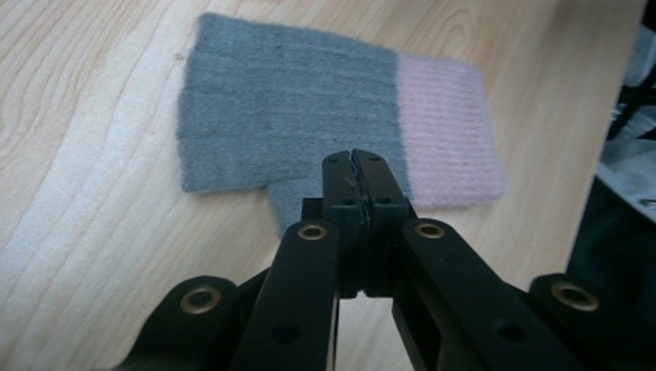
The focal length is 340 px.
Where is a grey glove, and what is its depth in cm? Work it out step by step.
Position in the image: (310, 116)
Edge pixels: (180, 112), (499, 165)
Span in the image = √((499 - 180)² + (165 - 112)²) = 323 px
Physical span ≈ 16.3 cm
Distance = focal length · physical span / span in the image = 340 · 16.3 / 323 = 17.2 cm
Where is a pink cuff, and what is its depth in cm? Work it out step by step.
Position in the image: (444, 129)
Edge pixels: (437, 58), (459, 204)
Span in the image = √((459 - 437)² + (204 - 58)²) = 148 px
Physical span ≈ 7.9 cm
Distance = focal length · physical span / span in the image = 340 · 7.9 / 148 = 18.1 cm
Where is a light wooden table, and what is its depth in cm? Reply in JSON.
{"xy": [85, 178], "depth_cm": 14.4}
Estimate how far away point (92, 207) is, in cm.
14.2
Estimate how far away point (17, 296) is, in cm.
13.0
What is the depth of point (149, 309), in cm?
13.9
